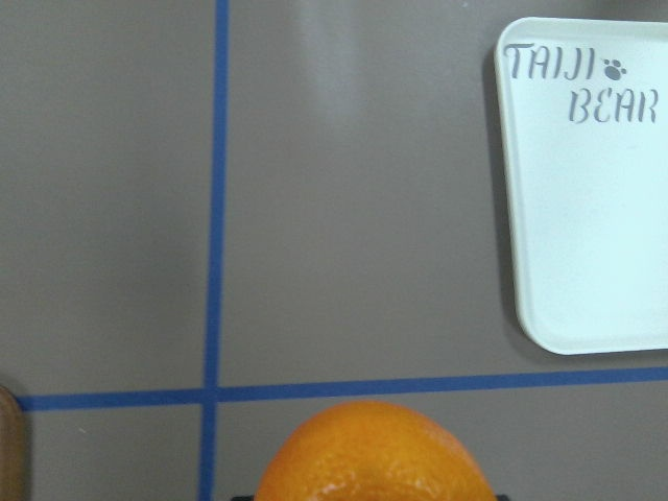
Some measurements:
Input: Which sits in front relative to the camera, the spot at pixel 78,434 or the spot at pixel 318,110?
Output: the spot at pixel 78,434
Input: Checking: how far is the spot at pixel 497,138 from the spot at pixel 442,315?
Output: 14.9 cm
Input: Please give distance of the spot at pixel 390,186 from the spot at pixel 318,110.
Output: 8.1 cm
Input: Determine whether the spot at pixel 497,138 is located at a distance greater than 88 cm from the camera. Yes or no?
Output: no
